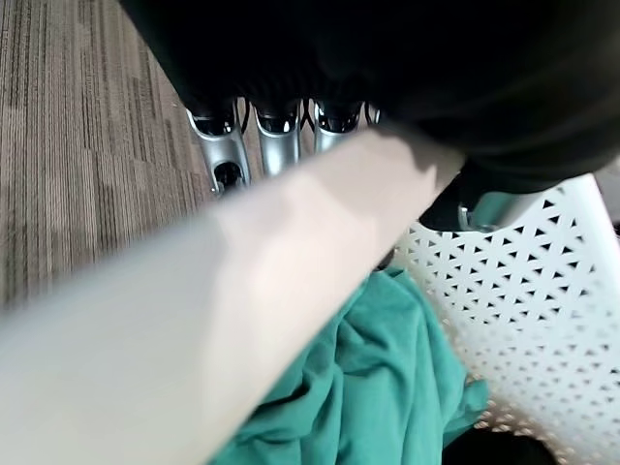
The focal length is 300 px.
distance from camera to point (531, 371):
21.9 cm.
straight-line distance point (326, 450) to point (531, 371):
17.4 cm.
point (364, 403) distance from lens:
14.9 cm.
